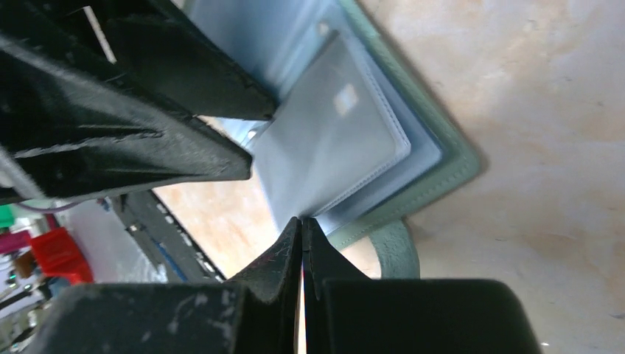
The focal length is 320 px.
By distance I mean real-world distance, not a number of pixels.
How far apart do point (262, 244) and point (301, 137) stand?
0.099m

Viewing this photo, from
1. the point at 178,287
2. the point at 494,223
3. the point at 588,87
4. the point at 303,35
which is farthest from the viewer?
the point at 303,35

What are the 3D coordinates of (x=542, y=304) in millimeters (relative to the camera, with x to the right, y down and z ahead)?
(78, 43, 107)

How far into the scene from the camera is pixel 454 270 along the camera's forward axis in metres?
0.125

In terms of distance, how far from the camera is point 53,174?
12.2cm

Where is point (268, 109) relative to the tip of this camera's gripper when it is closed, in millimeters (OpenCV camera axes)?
(-17, -54, 5)

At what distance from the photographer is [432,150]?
0.366 ft

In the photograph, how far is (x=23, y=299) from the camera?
2.360 m

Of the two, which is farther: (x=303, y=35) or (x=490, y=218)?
(x=303, y=35)

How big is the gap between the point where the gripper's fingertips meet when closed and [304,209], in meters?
0.006

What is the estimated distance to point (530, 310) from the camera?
11.0 centimetres

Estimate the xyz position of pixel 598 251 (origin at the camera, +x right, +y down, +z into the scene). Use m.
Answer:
(0.083, 0.021, 0.092)

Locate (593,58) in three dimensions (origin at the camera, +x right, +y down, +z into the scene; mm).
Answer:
(71, -30, 80)

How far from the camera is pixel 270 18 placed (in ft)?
0.474

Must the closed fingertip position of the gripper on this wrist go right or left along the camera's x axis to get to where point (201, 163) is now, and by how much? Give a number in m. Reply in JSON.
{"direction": "left", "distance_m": 0.039}

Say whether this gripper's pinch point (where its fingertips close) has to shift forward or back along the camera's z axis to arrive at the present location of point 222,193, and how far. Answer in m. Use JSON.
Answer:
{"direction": "forward", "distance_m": 0.080}

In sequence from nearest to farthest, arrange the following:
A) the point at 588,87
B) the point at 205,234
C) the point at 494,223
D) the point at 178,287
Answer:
the point at 178,287 → the point at 588,87 → the point at 494,223 → the point at 205,234

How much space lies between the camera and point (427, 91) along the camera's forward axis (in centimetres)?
11.0

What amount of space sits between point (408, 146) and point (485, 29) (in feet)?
0.137

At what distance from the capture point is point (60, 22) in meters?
0.127

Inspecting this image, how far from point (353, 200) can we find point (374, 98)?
0.148 ft

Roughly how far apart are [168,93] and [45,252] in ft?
2.800

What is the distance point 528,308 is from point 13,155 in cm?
18.5

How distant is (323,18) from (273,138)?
60mm

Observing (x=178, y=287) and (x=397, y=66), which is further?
(x=397, y=66)

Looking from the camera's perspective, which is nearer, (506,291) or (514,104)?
(506,291)

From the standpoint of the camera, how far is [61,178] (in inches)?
4.91
